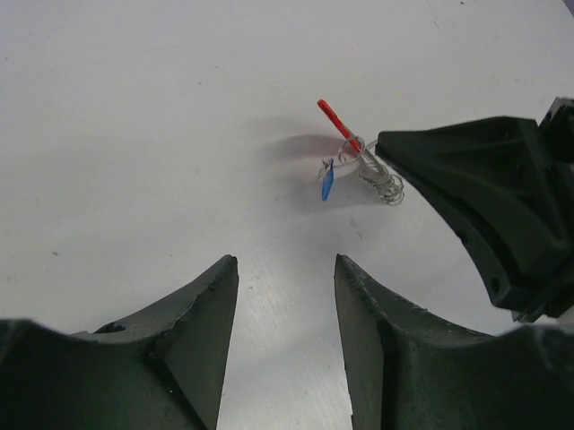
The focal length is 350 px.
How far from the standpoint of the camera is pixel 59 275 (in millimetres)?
278

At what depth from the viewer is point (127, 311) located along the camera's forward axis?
0.931 feet

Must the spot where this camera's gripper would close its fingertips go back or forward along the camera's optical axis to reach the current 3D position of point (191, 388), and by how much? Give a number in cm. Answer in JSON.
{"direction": "back", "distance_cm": 7.2}

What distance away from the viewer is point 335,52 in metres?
0.420

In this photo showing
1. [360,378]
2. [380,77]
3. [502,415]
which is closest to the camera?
[502,415]

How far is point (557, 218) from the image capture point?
150mm

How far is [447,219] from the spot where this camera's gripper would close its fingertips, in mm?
109

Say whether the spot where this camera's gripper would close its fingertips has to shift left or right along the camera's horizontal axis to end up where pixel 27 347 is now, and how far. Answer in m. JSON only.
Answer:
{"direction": "left", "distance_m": 0.026}

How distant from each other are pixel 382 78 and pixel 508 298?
1.096 feet

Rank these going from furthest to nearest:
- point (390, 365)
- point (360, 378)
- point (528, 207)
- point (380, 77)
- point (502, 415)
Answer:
point (380, 77), point (528, 207), point (360, 378), point (390, 365), point (502, 415)

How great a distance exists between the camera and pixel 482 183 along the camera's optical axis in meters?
0.175

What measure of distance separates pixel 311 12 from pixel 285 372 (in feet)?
1.339

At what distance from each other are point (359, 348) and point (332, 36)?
1.379ft

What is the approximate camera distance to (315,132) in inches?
14.96

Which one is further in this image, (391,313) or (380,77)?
(380,77)

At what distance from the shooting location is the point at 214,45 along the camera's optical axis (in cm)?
37.9

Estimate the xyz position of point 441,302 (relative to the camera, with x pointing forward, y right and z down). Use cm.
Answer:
(36.1, 15.9, 8.7)

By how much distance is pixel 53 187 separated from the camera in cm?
29.6

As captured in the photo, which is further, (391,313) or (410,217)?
(410,217)

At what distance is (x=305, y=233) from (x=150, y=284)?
14.7cm

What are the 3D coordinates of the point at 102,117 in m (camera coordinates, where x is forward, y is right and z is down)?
(0.324, -0.172, -0.094)

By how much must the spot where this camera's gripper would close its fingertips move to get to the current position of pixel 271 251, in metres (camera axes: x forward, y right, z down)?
(0.180, -0.015, 0.013)

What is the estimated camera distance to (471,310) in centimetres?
36.8

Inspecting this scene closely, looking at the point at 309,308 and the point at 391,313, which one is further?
the point at 309,308

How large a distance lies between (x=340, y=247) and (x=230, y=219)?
11.1 centimetres

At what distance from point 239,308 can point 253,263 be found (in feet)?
0.137

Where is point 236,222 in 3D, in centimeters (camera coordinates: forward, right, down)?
(32.9, -4.8, 0.4)
